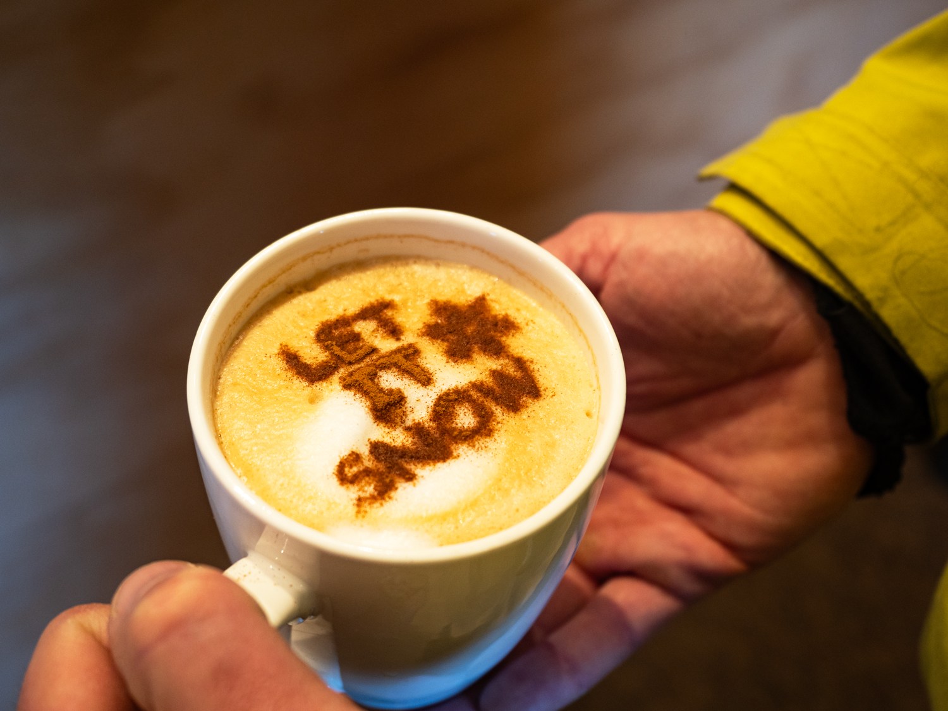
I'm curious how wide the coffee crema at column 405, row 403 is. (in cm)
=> I'd say 8.3 cm.
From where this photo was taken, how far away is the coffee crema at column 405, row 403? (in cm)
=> That's 27.6 cm.
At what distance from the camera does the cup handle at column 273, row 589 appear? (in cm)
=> Roughly 24.7 cm.
